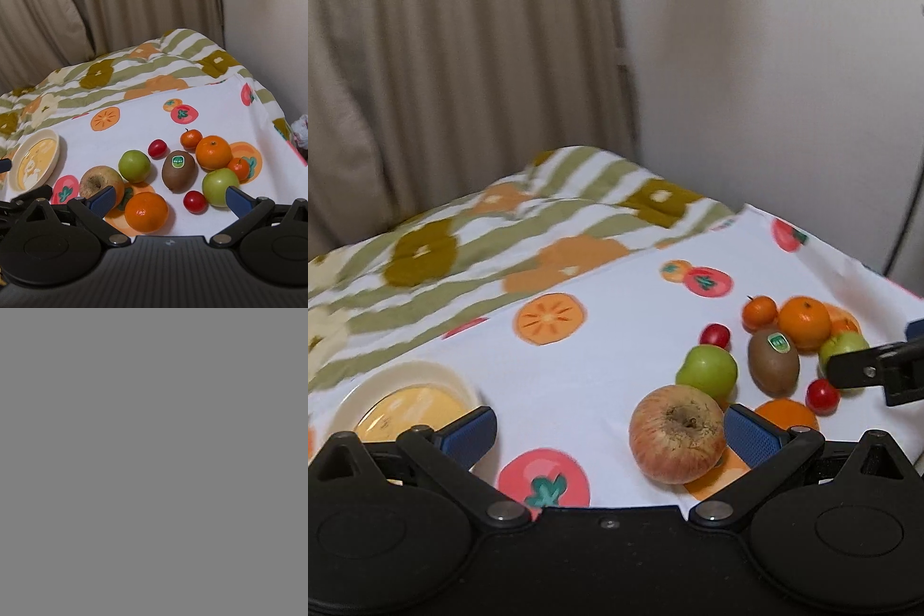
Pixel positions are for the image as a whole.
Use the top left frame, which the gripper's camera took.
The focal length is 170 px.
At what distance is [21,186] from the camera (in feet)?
1.166

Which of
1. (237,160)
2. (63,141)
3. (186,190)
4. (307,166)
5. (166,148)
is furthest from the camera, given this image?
(63,141)

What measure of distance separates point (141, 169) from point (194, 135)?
10.5 cm

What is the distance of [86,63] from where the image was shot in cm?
104.5

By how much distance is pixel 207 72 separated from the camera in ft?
2.431

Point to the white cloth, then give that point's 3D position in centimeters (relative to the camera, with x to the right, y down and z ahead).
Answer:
(214, 94), at (14.3, -14.1, 38.9)

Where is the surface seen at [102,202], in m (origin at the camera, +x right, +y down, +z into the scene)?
(-0.035, 0.032, 0.113)

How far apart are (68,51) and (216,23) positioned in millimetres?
1168

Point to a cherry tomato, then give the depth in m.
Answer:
(194,201), 0.235 m

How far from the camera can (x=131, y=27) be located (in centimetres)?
109.1

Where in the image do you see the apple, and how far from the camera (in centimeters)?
[100,181], 25.1 centimeters

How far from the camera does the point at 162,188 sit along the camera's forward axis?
284 mm

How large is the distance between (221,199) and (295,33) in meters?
0.785

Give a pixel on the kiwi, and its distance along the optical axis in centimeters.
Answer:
[178,173], 25.6 centimeters

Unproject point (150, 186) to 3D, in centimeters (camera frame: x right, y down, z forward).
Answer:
(-0.6, 5.4, 29.1)

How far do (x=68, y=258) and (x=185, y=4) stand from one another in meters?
1.496

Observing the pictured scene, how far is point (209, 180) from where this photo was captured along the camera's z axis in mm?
228

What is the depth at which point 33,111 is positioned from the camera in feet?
3.107

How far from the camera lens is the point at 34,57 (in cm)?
109.0

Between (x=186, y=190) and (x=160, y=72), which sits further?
(x=160, y=72)

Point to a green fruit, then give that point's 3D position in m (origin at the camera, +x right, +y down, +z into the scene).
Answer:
(134,166), at (-0.030, 0.019, 0.271)

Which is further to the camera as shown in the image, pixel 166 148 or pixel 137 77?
pixel 137 77
